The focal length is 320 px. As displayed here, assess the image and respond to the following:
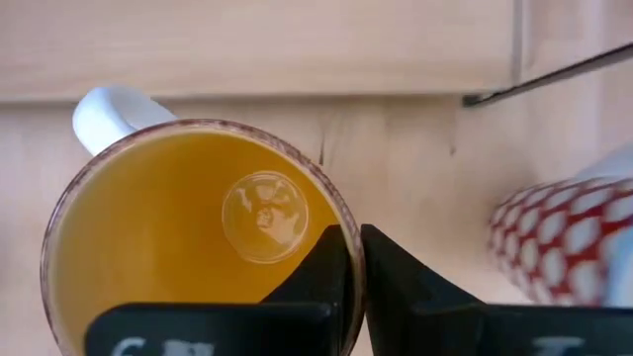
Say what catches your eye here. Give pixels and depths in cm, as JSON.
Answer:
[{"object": "white handle", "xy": [107, 114], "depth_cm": 10.9}]

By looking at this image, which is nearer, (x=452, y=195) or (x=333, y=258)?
(x=333, y=258)

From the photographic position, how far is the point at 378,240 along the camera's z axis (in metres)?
0.091

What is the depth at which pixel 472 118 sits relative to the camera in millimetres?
213

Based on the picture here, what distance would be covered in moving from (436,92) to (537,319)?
15.8 cm

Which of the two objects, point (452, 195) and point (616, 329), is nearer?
point (616, 329)

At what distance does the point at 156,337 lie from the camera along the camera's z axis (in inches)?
1.43

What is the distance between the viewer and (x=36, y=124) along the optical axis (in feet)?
0.695

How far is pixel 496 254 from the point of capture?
0.214 meters

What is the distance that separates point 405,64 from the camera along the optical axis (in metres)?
0.174

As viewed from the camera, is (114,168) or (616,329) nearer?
(616,329)

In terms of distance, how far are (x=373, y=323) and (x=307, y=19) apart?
155 millimetres

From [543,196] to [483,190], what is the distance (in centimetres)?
3.6

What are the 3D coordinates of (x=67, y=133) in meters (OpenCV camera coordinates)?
(-0.169, -0.033, 0.212)

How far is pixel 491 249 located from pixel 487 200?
0.034 m

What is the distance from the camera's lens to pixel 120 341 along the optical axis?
36mm

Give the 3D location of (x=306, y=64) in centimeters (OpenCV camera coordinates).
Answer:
(-0.7, -6.3, 17.4)

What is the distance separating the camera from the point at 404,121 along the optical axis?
0.213m
